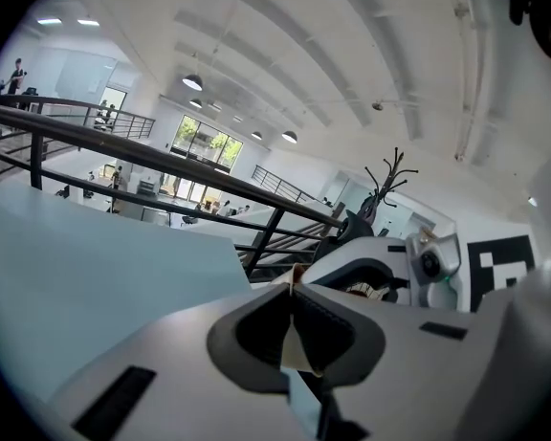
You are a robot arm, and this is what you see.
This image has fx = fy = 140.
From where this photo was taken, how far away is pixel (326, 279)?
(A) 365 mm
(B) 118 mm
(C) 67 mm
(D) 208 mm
(B)

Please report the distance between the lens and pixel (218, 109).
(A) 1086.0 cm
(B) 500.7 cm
(B)

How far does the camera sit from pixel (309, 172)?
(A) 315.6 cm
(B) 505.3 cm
(B)

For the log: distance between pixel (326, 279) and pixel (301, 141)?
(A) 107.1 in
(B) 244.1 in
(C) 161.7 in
(B)

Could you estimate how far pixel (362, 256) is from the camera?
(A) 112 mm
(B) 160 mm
(A)

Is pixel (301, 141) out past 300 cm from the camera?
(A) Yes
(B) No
(A)

